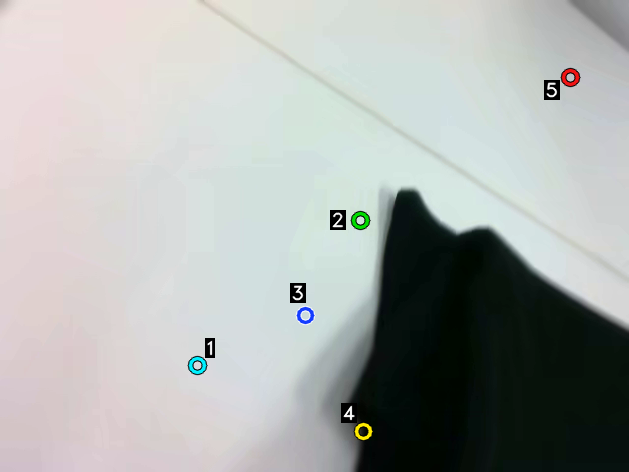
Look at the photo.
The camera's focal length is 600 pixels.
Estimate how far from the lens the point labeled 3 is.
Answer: 250 millimeters
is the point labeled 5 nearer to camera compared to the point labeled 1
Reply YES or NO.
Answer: NO
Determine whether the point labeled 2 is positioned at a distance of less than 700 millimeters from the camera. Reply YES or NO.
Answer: YES
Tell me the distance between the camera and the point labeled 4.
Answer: 236 millimeters
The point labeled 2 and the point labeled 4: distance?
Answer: 111 millimeters
